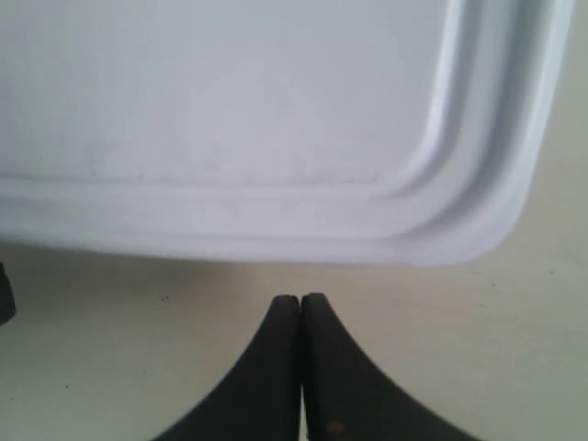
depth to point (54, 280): 19.5 centimeters.
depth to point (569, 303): 13.5 centimeters.
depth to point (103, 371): 19.6 centimeters.
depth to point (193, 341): 17.9 centimeters.
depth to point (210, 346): 17.7 centimeters.
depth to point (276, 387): 7.5 centimeters.
